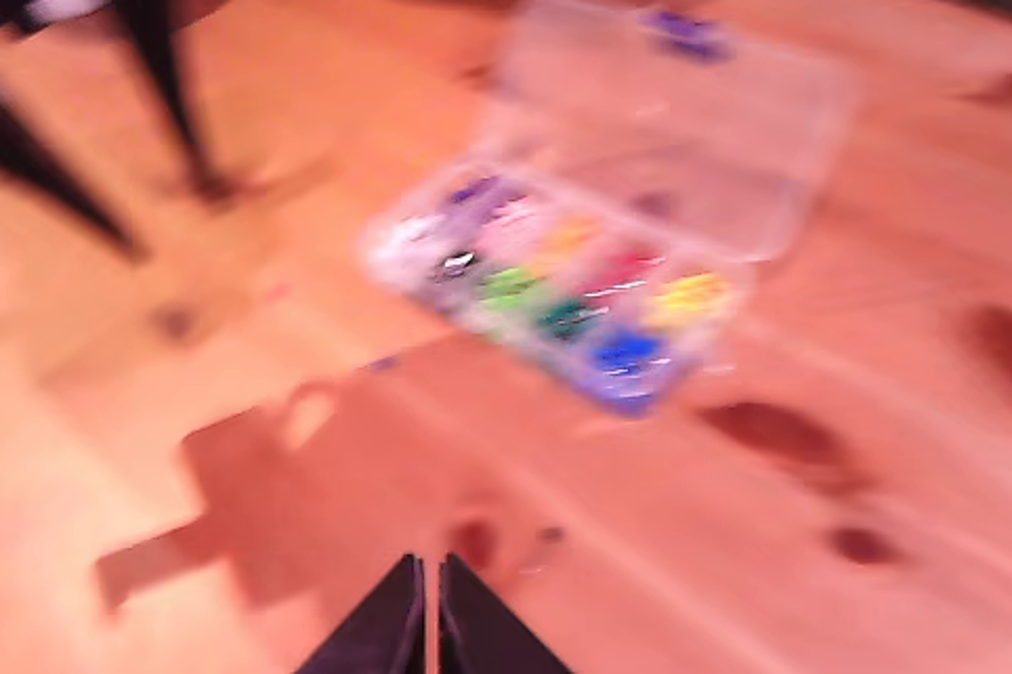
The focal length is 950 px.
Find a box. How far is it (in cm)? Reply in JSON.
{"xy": [649, 154], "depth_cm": 37.1}
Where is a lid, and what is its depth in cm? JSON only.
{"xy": [698, 127], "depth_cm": 37.6}
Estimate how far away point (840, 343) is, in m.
0.293
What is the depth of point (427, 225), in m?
0.354
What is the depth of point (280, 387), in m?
0.330
